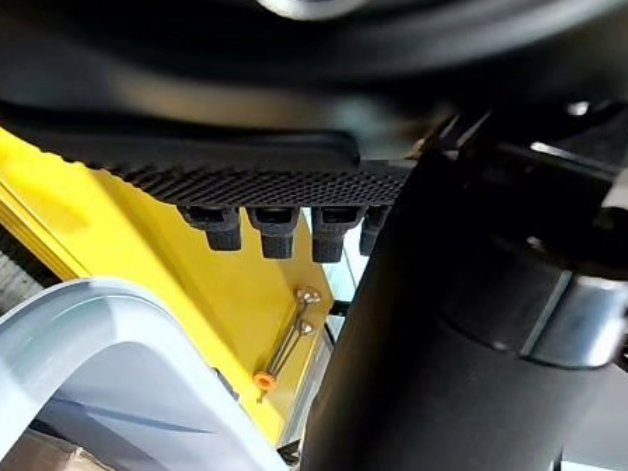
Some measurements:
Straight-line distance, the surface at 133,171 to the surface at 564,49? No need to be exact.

65 millimeters

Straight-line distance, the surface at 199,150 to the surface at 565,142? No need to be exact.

47 millimeters

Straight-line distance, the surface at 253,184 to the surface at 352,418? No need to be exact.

49 millimeters

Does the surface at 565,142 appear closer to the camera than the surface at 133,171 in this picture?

yes

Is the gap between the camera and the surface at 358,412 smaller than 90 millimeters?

yes

